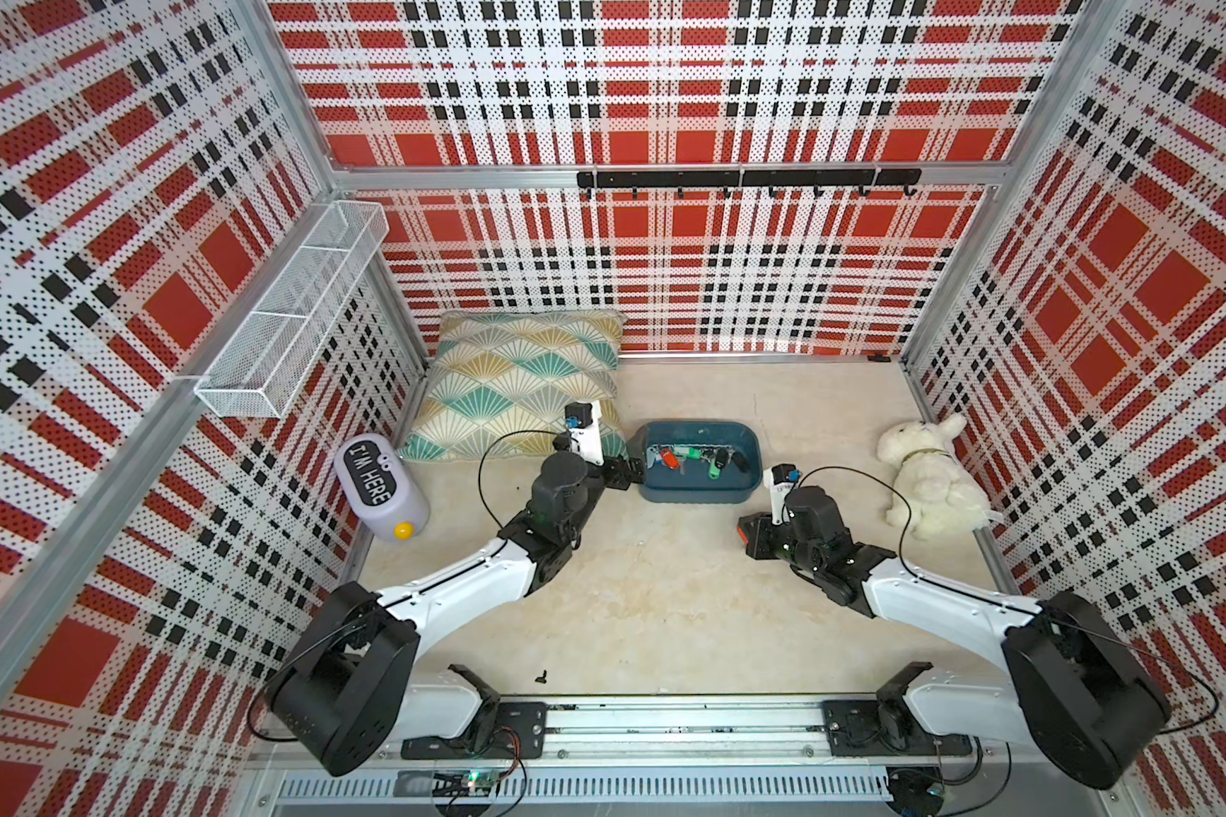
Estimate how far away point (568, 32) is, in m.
0.763
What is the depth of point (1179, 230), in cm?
64.8
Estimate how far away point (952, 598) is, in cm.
52.7
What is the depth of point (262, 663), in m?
0.762
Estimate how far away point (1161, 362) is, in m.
0.671
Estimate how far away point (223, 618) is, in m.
0.691
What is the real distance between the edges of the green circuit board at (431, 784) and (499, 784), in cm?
11.4
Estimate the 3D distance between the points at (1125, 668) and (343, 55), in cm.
119.9
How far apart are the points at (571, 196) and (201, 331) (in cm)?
60.6
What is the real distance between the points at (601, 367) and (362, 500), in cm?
49.8
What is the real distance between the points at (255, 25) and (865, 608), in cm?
113.2
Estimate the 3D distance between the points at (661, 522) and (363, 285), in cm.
76.6
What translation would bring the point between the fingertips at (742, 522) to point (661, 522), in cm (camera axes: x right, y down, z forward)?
-13.8, 1.7, 7.6
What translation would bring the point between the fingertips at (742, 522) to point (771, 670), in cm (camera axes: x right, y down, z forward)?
2.8, 21.1, -8.7
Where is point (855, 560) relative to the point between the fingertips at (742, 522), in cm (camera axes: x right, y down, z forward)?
9.8, -0.4, -23.6
